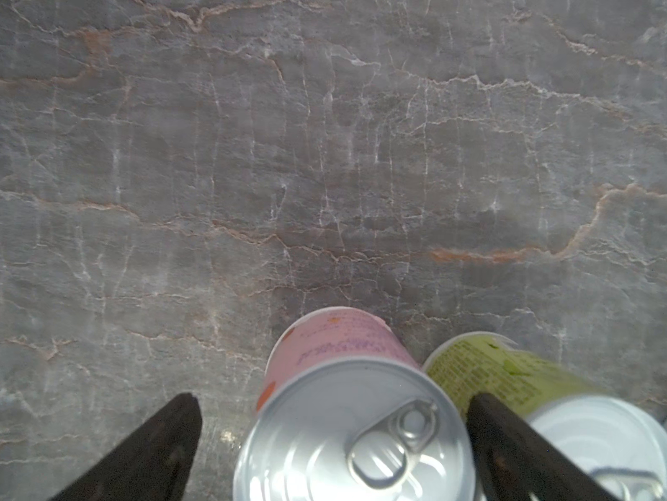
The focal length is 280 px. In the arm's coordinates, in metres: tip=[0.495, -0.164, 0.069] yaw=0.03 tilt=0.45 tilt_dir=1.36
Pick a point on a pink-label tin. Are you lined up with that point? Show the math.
Pink-label tin: at (337, 343)
Where the gripper would land: (329, 407)
Offset right in the image ≈ 0.003 m
Offset up in the image ≈ 0.020 m
Image right, in the arm's axes = (cos(yaw), sin(yaw)) = (cos(0.03), sin(0.03)) = (1.000, 0.030)
Image up, in the arm's axes = (-sin(yaw), cos(yaw)) = (-0.030, 1.000)
Move = offset right × image right + offset up × image up = 0.003 × (1.000, 0.030) + 0.020 × (-0.030, 1.000) = (0.002, 0.020) m
Target = tip + move = (0.495, -0.164) + (0.002, 0.020) = (0.497, -0.144) m
Length of the move = √(0.002² + 0.020²) = 0.02010 m
Lined up (within 0.02 m)? 0.02010 ≥ 0.02, so no
